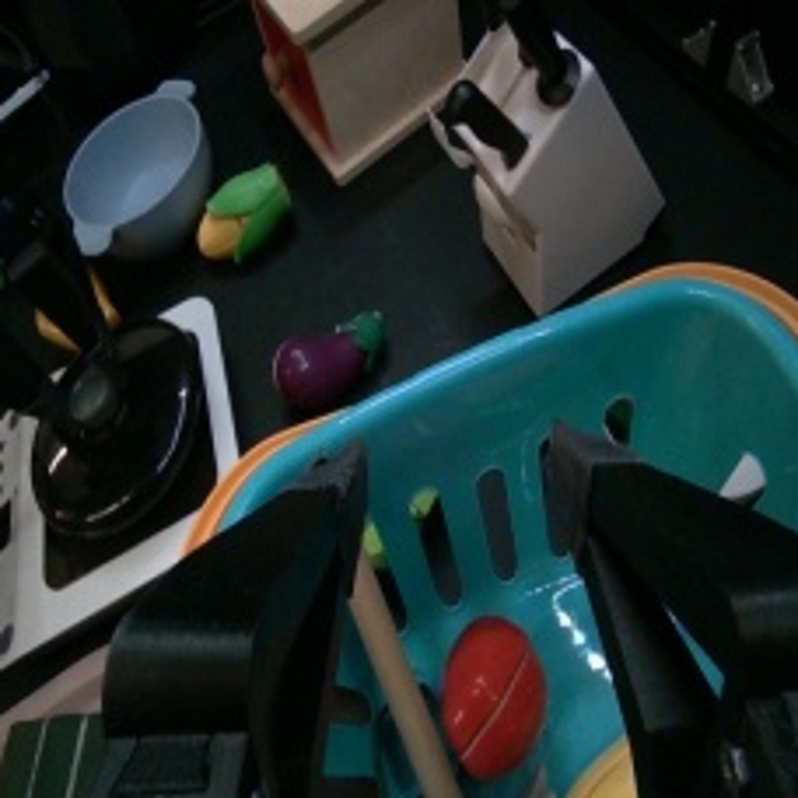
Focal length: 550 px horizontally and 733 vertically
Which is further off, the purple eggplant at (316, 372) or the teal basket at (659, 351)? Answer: The purple eggplant.
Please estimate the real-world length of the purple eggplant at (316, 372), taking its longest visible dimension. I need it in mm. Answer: 72 millimeters.
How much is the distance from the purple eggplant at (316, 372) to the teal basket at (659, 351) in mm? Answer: 222 millimeters.
